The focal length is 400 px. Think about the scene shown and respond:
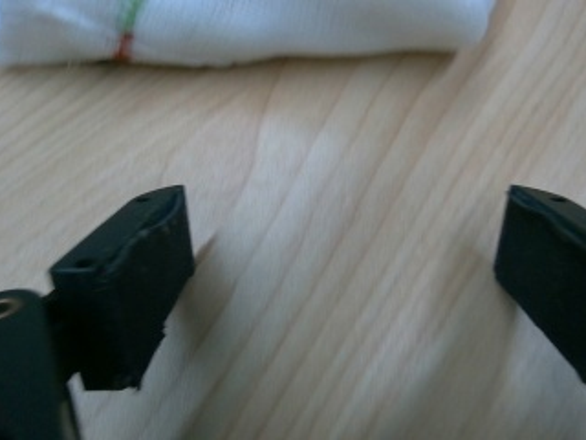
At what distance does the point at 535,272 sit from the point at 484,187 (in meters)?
0.04

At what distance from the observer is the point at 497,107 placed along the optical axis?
0.12 metres

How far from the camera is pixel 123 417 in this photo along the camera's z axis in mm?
88

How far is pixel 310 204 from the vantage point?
4.24 inches

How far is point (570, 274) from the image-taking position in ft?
0.22

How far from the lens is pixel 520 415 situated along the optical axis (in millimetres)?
84

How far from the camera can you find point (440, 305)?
95 mm

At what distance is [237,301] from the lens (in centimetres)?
9.8

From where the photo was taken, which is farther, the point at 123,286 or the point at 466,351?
the point at 466,351

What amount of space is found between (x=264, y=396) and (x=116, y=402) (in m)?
0.03

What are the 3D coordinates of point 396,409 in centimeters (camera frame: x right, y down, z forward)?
(2.3, 4.2, 8.6)

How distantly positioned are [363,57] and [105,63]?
0.276 feet

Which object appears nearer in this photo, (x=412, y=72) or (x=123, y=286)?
(x=123, y=286)

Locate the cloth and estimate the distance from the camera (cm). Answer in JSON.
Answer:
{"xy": [297, 32], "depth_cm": 12.4}

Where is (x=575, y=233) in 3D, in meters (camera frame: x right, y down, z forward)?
(0.051, 0.002, 0.067)

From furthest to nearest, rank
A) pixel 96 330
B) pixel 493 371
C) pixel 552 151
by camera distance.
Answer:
pixel 552 151
pixel 493 371
pixel 96 330

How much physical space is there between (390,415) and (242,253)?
0.05 meters

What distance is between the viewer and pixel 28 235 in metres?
0.11
